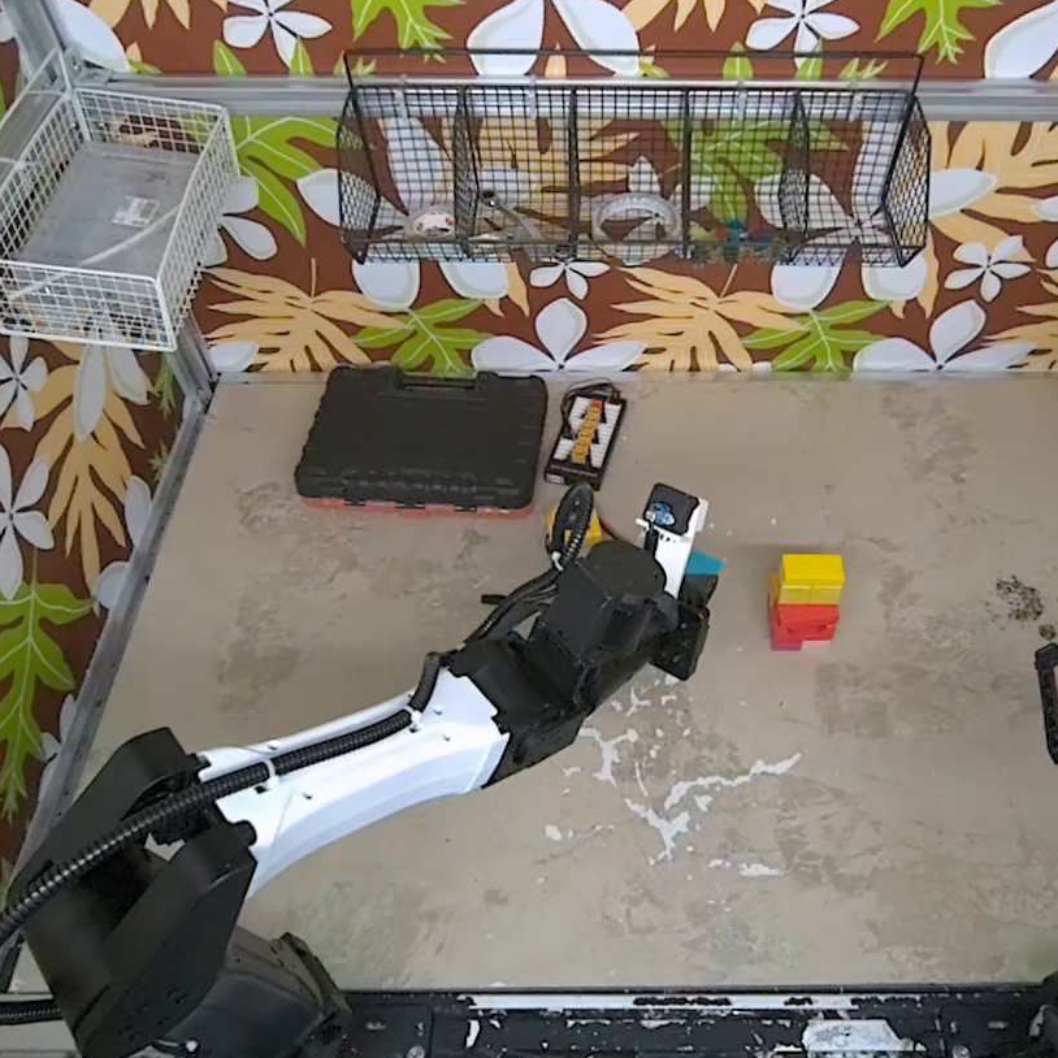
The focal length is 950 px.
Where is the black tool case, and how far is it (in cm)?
(394, 441), 110.5 cm
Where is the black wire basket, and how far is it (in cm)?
(576, 155), 98.7 cm
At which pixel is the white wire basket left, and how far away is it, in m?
(92, 215), 0.869 m
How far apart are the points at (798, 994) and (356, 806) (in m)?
0.48
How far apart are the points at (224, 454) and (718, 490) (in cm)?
60.5
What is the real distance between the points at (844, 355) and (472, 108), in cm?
58.1
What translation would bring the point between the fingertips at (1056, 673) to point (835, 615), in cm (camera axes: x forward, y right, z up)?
28.6, -8.7, -0.1
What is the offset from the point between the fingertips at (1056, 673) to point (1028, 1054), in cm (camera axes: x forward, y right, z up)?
5.4, 0.5, -30.0
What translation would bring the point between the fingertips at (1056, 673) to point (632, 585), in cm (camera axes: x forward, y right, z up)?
-4.6, -29.8, 6.7
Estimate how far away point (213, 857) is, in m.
0.43
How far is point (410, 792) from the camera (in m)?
0.54
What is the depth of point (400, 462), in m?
1.08
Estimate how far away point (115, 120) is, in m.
0.95
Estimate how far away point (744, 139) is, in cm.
97.0
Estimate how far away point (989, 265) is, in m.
1.13
